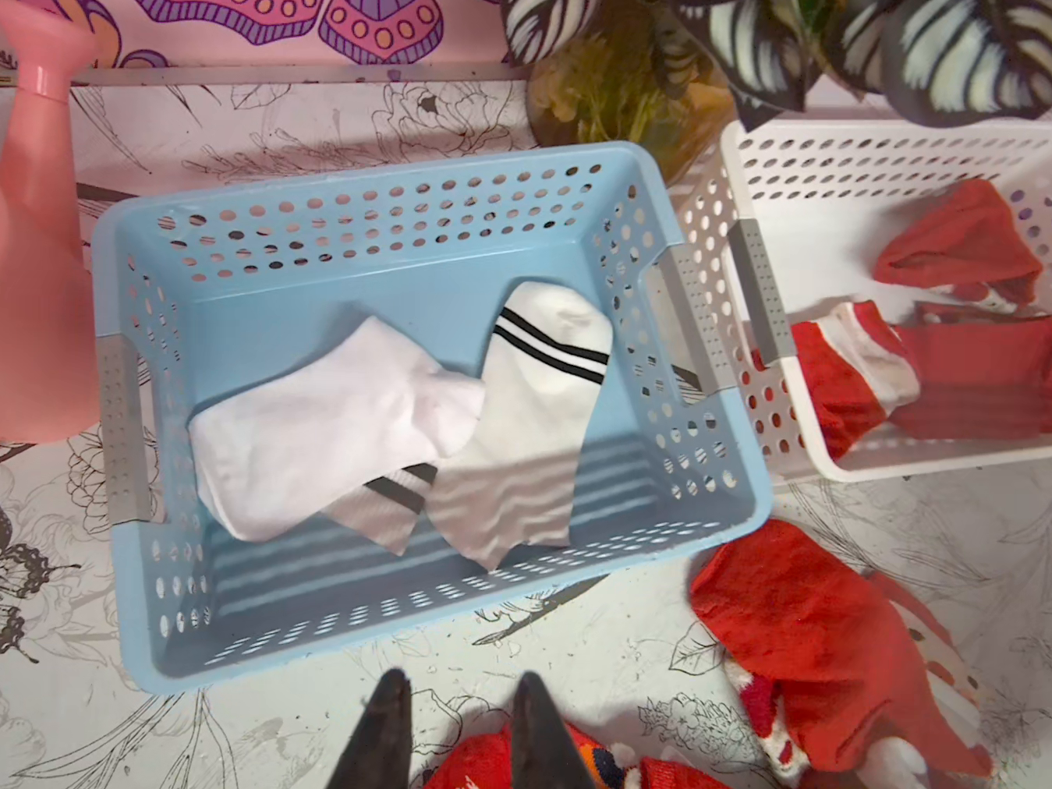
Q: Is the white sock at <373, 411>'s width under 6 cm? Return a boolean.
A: false
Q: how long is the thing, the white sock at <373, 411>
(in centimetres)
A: approx. 14.9 cm
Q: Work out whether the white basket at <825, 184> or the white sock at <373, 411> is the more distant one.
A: the white basket
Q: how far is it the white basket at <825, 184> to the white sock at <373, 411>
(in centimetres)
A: approx. 36.0 cm
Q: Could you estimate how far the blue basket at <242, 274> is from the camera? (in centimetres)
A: approx. 32.1 cm
